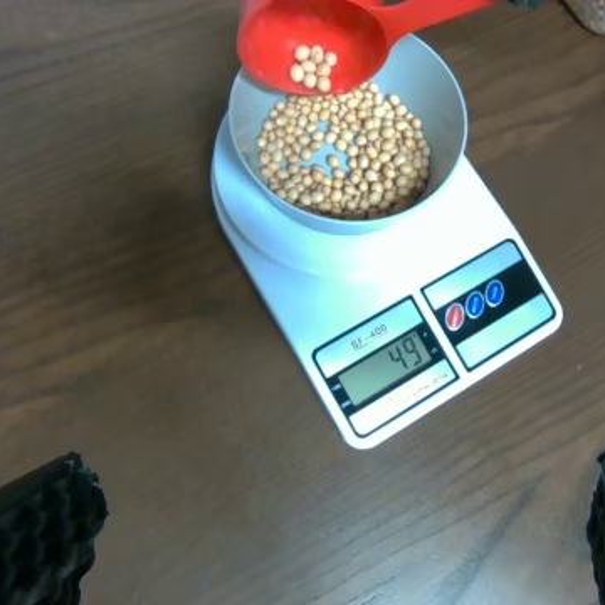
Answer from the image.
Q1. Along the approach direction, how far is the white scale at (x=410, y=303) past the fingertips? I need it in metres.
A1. 0.21 metres

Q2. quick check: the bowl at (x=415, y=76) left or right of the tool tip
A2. right

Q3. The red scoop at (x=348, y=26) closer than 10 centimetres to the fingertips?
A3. no

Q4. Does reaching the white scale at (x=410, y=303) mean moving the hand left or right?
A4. right

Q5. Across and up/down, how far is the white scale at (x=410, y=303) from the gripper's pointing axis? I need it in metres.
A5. right: 0.03 metres and down: 0.07 metres

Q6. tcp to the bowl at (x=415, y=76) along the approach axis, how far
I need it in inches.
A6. 10 inches

